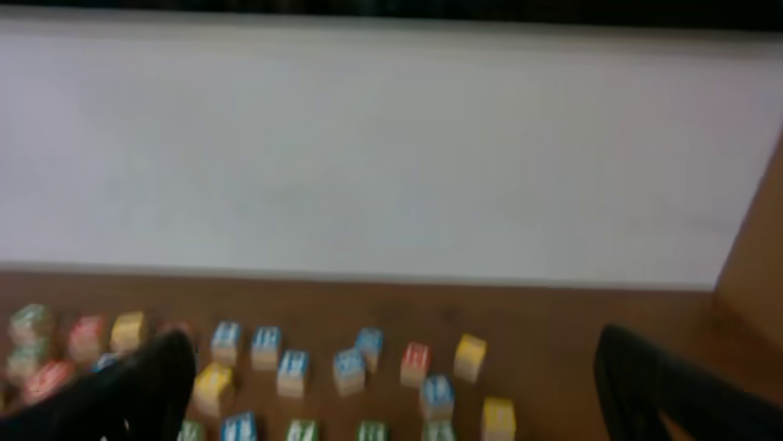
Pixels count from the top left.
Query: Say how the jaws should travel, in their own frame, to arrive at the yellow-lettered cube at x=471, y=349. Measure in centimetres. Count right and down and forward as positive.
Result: (10.2, 27.9, 30.7)
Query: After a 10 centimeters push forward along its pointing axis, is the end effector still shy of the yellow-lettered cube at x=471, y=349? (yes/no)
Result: Yes
